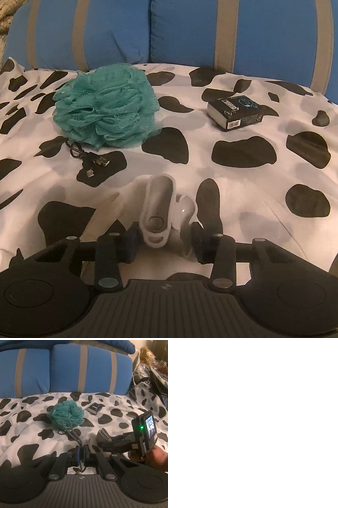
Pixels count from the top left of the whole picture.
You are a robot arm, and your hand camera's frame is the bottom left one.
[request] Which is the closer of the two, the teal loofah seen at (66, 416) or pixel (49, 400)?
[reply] the teal loofah seen at (66, 416)
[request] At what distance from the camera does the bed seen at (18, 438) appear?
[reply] 0.276 meters
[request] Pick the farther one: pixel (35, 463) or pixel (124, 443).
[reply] pixel (124, 443)
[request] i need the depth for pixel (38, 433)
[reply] 0.330 meters
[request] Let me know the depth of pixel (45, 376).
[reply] 0.491 meters
